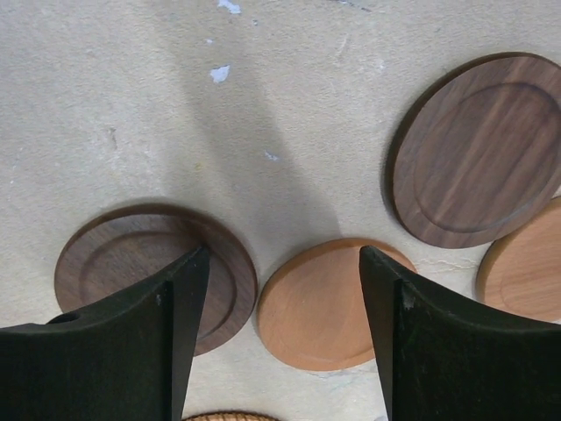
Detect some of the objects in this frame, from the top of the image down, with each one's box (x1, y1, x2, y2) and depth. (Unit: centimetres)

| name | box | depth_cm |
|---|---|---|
| dark brown wooden coaster | [387, 54, 561, 248] | 15.0 |
| light brown wooden coaster | [476, 197, 561, 322] | 18.9 |
| dark brown wooden coaster | [54, 204, 258, 355] | 14.6 |
| light brown wooden coaster | [257, 239, 415, 371] | 18.1 |

